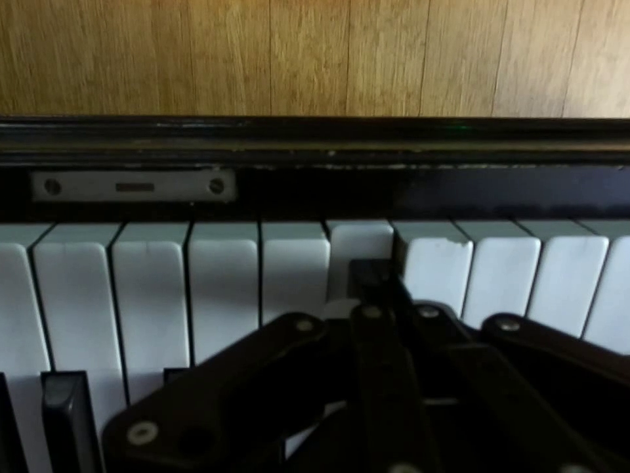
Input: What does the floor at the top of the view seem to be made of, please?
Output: Wood or bamboo
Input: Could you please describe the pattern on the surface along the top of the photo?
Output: Wood grain with plank lines
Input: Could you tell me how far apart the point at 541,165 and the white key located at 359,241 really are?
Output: About 73 millimetres apart.
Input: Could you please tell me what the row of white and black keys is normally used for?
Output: It is normally used for playing music.
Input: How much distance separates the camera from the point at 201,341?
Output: Maybe 163 millimetres.
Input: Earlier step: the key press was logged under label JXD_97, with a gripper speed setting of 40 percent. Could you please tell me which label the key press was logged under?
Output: The key press was logged under label JXD_97.
